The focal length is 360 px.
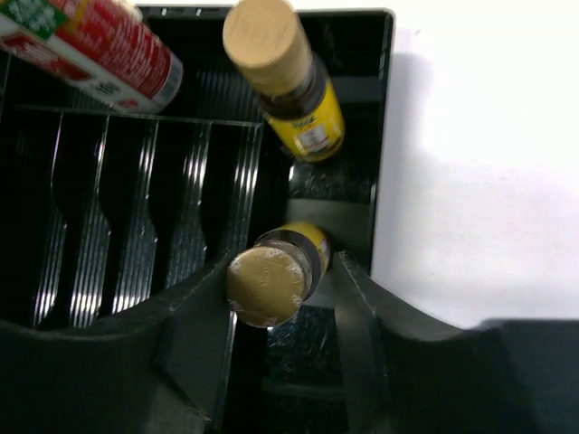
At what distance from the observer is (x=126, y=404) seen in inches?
2.43

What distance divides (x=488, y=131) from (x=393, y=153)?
6.9 cm

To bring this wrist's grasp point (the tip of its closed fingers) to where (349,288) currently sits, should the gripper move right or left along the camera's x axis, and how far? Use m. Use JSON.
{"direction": "right", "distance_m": 0.020}

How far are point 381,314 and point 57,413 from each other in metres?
0.062

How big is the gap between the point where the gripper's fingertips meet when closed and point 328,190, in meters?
0.131

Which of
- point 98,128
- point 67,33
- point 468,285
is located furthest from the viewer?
point 98,128

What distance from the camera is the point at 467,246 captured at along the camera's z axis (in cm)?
25.5

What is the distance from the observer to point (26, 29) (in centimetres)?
16.0

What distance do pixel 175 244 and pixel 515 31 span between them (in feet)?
0.994

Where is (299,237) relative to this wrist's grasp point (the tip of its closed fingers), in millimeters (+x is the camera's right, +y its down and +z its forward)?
(7, -8, 22)

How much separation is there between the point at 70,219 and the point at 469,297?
320 millimetres

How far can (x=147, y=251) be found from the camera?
0.945ft

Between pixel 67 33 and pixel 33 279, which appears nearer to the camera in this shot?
pixel 67 33

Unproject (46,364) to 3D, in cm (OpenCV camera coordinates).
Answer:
(-3.1, 1.8, 4.3)

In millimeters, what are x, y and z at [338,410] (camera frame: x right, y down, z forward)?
(31, 144, 262)

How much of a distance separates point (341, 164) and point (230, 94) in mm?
103

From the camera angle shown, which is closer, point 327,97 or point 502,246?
point 327,97

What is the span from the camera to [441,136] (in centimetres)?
26.2

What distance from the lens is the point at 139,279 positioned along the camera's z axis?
0.288 metres

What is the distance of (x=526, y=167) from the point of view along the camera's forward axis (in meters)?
0.250

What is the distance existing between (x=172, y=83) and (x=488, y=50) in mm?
233

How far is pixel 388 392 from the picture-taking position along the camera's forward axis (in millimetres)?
60

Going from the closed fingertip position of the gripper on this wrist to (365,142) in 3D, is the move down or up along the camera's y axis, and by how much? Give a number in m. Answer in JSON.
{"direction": "up", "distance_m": 0.073}

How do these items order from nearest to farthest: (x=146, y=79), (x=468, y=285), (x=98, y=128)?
1. (x=146, y=79)
2. (x=468, y=285)
3. (x=98, y=128)

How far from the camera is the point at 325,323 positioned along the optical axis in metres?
0.267

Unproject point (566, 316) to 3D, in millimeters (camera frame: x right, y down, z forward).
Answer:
(185, 69, 241)
